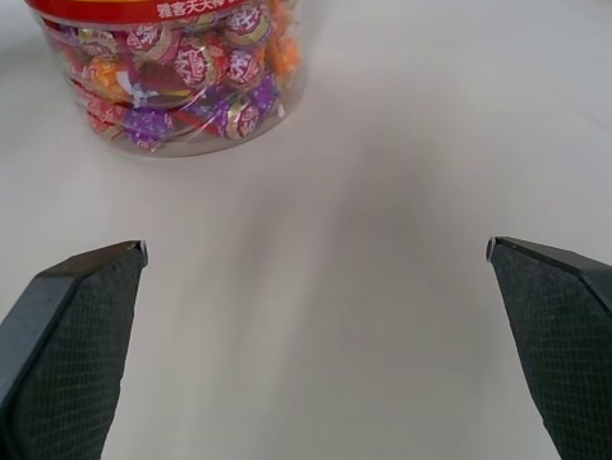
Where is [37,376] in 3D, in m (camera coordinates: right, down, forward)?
(-0.032, 0.018, 0.060)

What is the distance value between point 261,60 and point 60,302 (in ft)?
0.604

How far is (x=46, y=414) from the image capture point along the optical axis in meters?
0.061

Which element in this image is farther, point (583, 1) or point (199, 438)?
point (583, 1)

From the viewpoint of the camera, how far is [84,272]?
7.4 cm

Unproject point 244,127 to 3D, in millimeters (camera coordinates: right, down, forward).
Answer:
(-30, -50, 243)

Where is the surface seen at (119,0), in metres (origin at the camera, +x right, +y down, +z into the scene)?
(-0.069, -0.085, 0.183)

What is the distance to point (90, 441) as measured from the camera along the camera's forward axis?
72 millimetres

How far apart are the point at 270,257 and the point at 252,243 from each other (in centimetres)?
1.0

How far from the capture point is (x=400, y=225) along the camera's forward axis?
20.7 centimetres

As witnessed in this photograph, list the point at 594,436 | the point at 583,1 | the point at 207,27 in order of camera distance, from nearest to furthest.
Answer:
the point at 594,436 < the point at 207,27 < the point at 583,1

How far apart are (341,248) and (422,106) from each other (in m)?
0.105

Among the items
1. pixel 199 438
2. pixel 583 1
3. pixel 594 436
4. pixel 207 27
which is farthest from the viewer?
pixel 583 1

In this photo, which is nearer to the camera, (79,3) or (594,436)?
(594,436)

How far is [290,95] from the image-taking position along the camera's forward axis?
0.853ft

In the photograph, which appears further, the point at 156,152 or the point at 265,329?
the point at 156,152

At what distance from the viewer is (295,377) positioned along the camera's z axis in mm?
166

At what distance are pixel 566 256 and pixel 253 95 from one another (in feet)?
0.598

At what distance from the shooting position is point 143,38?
19.6cm

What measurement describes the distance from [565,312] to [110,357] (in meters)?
0.071

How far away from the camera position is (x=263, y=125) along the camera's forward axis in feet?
0.819

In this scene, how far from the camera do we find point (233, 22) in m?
0.206

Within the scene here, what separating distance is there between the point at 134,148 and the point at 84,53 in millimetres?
50
